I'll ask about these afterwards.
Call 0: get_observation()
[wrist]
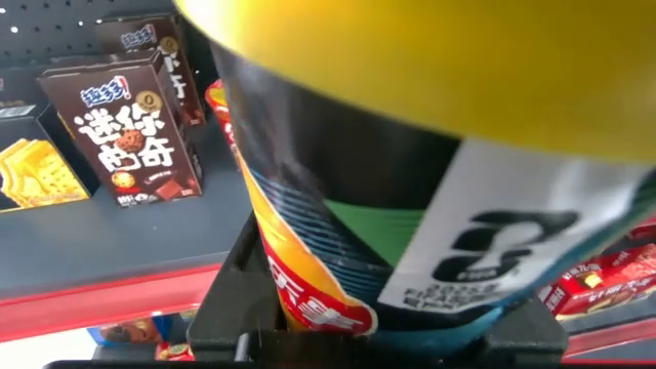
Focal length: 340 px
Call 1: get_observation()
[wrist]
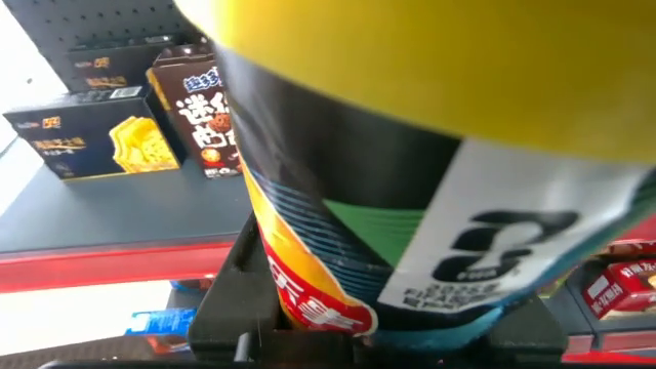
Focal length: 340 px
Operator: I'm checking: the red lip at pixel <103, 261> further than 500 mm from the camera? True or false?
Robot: false
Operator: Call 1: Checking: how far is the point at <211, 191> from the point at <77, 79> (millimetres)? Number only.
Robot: 317
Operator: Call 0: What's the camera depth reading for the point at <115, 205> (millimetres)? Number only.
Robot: 365
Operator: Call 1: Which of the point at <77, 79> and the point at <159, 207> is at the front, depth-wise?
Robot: point at <159, 207>
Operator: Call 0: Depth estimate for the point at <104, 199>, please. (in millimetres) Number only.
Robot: 372
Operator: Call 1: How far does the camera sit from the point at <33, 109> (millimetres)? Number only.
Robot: 358
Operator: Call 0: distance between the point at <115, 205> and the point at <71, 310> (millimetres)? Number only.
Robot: 115
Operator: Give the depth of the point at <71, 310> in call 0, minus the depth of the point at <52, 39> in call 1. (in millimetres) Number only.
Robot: -174
